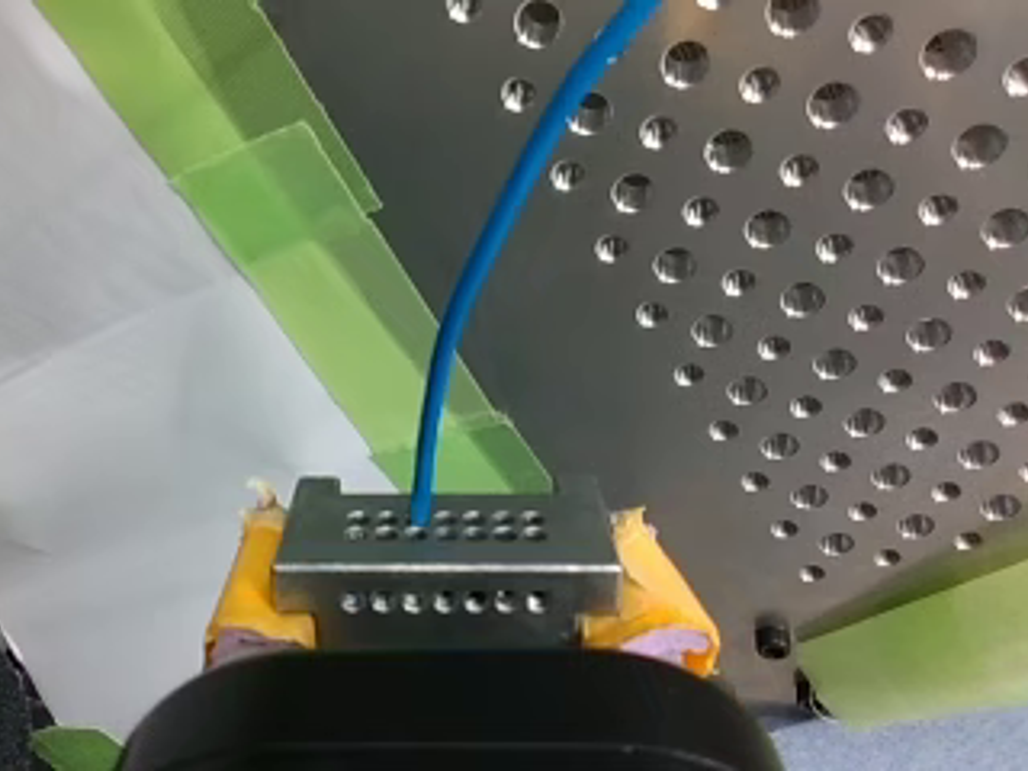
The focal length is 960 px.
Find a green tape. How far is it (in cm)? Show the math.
Position in the image: (984, 647)
Edges: (935, 593), (967, 707)
Size in the image = √((967 - 935)² + (707 - 593)²) = 118 px
Real size ≈ 3.4 cm
Distance = focal length · real size / size in the image = 960 · 3.4 / 118 = 27.7 cm
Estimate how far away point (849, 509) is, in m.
0.251
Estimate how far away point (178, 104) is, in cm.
20.7
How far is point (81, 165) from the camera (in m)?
0.228
